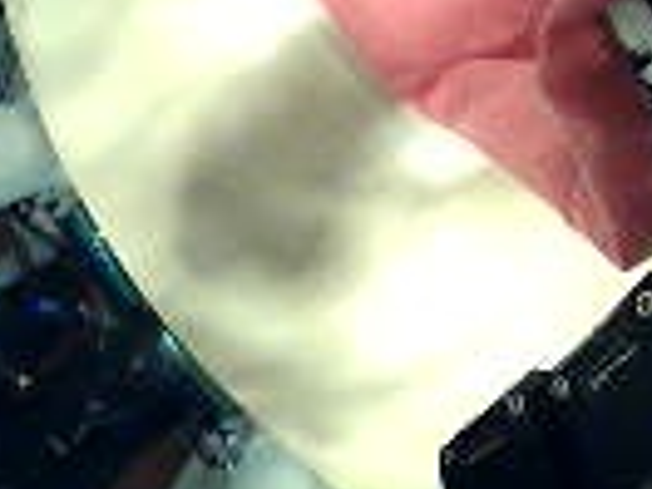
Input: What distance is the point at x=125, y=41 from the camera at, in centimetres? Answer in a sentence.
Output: The point at x=125, y=41 has a depth from the camera of 24.8 cm.
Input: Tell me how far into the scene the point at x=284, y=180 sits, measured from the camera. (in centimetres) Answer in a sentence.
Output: Seen from the camera, the point at x=284, y=180 lies at a depth of 25.4 cm.
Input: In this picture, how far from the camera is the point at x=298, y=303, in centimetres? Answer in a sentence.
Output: The point at x=298, y=303 sits 29.9 cm from the camera.
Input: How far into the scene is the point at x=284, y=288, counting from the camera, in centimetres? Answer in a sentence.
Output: The point at x=284, y=288 is at a depth of 29.7 cm.
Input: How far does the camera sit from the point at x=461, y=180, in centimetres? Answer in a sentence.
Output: The estimated depth of the point at x=461, y=180 from the camera is 21.6 cm.
